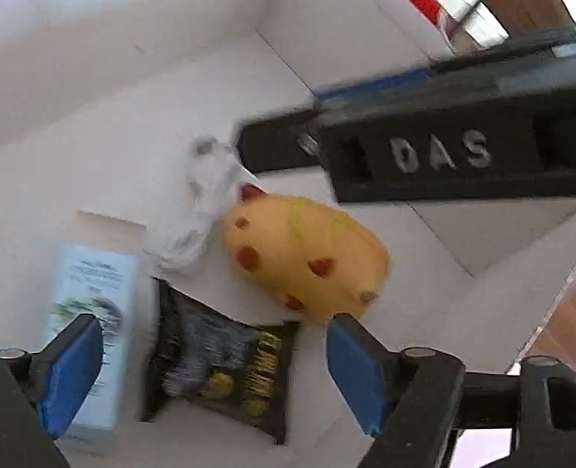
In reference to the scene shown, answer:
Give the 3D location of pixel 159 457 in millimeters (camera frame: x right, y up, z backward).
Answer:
(-50, -92, -215)

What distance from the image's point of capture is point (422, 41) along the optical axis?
0.252 meters

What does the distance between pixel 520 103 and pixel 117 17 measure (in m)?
0.200

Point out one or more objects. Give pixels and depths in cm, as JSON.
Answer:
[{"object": "yellow toy", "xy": [308, 256], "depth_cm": 23.2}, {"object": "small carton", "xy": [92, 290], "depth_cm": 20.3}, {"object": "black snack packet", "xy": [221, 363], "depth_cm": 20.9}, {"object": "white box", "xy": [40, 65], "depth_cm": 21.9}]

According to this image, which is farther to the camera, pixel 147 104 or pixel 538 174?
pixel 147 104

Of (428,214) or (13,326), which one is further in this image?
(428,214)

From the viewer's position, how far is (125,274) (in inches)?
8.29

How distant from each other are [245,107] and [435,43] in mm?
113

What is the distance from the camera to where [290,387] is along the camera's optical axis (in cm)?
24.8

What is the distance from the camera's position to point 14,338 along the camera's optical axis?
0.700 feet

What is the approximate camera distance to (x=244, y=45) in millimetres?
327

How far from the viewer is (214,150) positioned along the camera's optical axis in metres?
0.288

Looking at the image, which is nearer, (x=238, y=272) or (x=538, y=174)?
(x=538, y=174)

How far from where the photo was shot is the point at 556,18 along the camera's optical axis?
0.490 metres

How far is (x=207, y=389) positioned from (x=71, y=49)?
15.7cm

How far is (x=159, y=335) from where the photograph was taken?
0.211 m

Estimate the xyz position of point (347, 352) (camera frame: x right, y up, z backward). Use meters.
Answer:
(0.013, -0.026, -0.121)

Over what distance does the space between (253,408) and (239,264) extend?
7.4 cm
